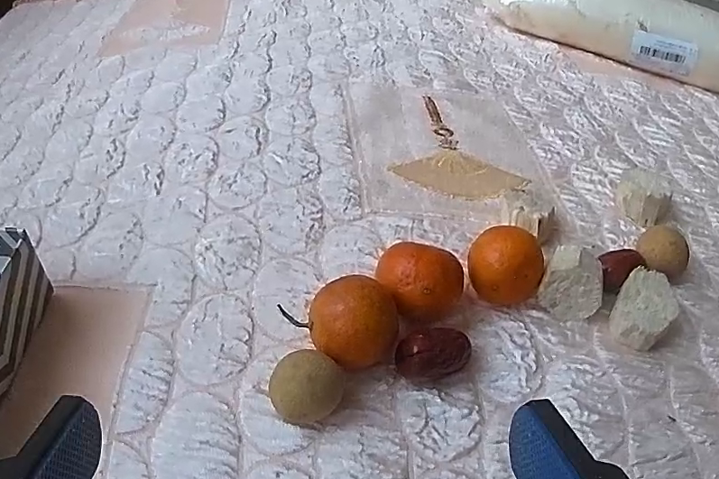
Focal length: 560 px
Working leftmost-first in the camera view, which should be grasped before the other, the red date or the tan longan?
the tan longan
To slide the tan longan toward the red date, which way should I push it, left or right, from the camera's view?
right
